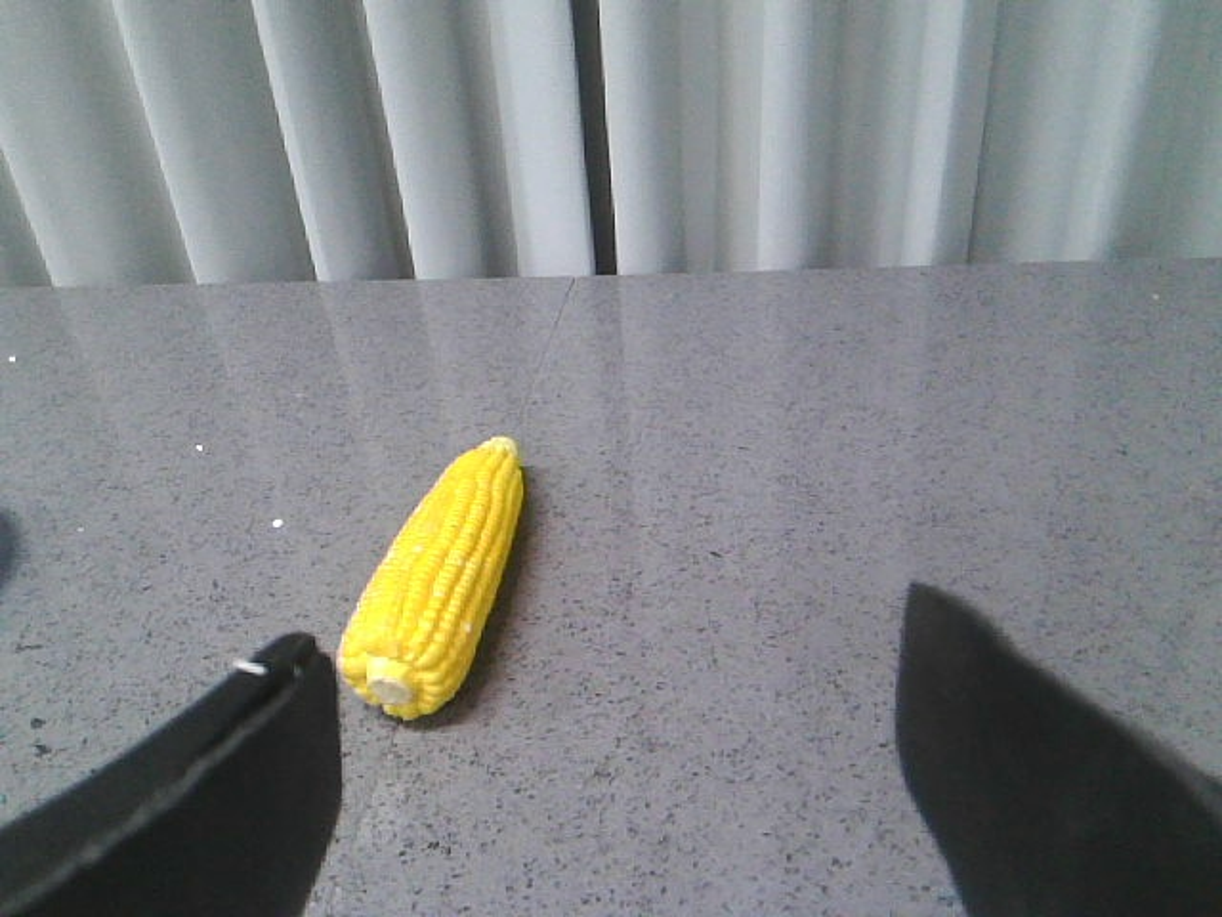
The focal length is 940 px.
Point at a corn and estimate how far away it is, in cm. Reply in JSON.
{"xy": [413, 631], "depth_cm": 35.6}
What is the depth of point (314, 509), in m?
0.507
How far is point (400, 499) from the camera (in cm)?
51.1
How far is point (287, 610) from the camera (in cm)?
43.6
